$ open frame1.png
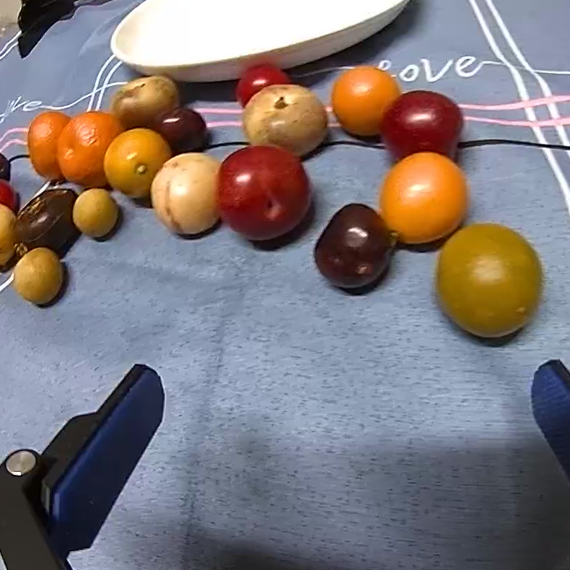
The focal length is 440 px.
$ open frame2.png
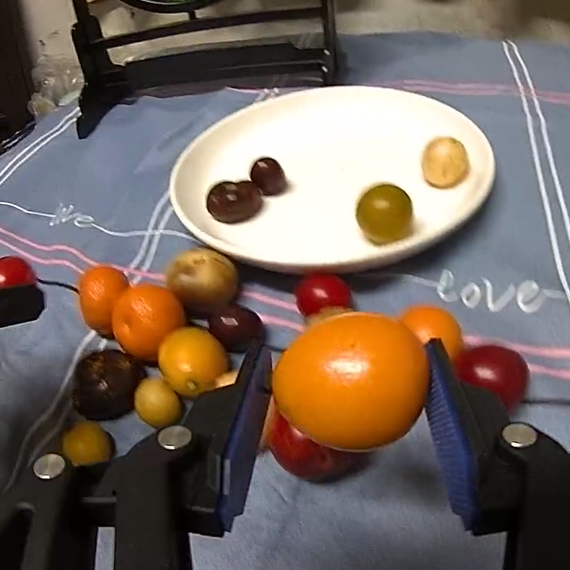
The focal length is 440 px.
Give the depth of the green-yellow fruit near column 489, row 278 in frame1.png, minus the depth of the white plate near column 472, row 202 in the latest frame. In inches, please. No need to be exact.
-6 in.
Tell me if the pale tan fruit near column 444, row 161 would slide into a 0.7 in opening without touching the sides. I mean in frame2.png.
No.
